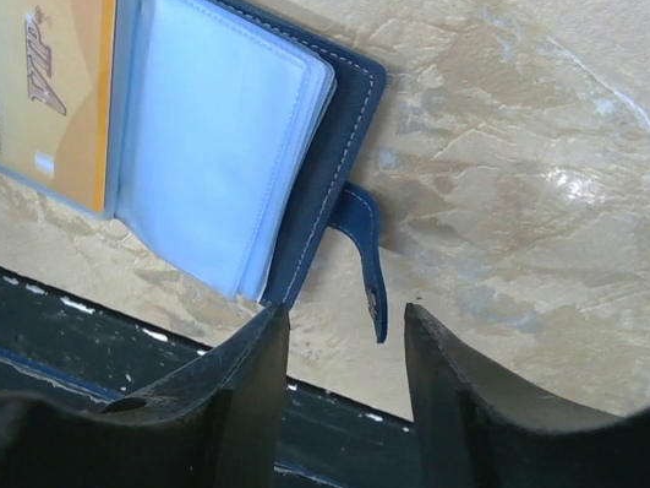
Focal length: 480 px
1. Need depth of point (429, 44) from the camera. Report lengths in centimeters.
It's about 14.2 cm away.
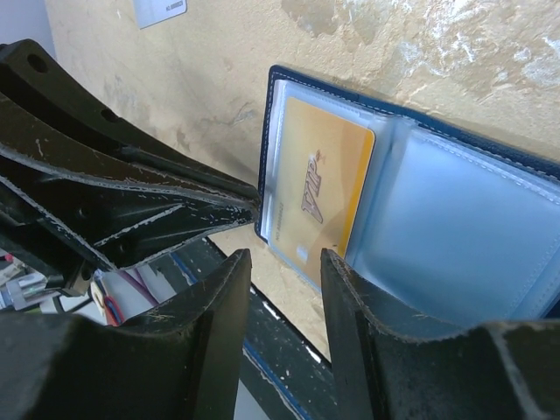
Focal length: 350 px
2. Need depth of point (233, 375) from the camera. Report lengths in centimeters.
It's about 10.3 cm away.
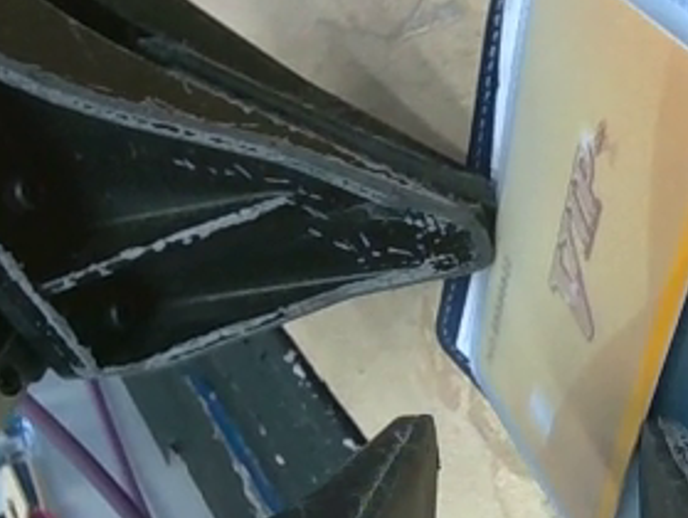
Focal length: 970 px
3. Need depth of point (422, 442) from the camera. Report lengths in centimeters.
It's about 13.3 cm away.
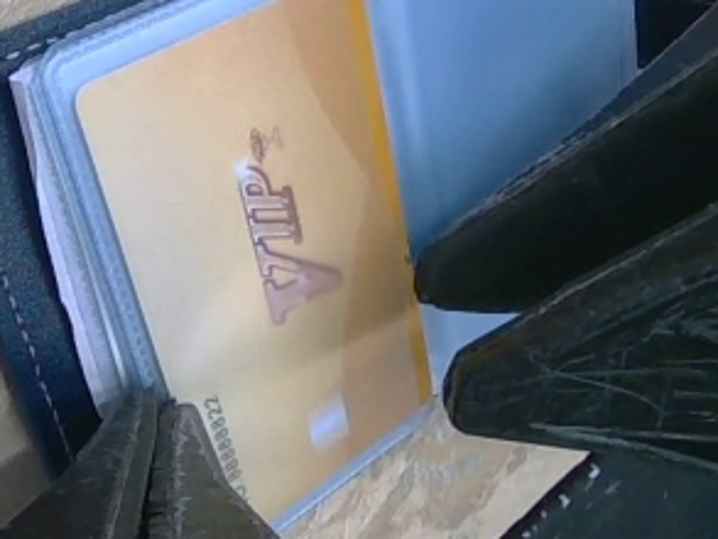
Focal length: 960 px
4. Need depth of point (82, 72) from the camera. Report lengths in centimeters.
It's about 12.2 cm away.
